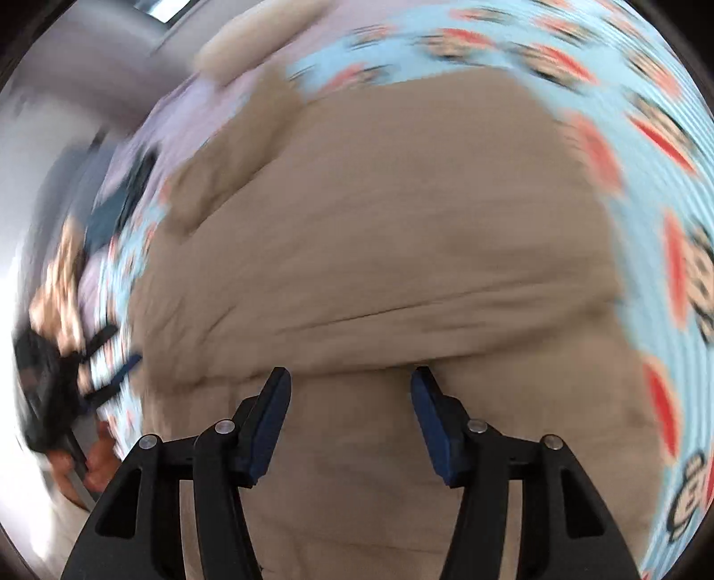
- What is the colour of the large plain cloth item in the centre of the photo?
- Brown
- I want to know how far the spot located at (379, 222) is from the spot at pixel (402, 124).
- 76 millimetres
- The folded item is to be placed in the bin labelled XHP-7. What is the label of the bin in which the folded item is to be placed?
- The label of the bin is XHP-7.
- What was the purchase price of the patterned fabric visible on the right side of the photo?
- The purchase price of the patterned fabric cannot be determined from the photo.
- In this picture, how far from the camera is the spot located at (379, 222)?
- 143 millimetres
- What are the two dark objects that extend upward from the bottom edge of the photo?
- Gripper fingers
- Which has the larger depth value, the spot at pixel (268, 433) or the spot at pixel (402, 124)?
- the spot at pixel (402, 124)
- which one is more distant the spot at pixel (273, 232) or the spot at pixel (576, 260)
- the spot at pixel (273, 232)
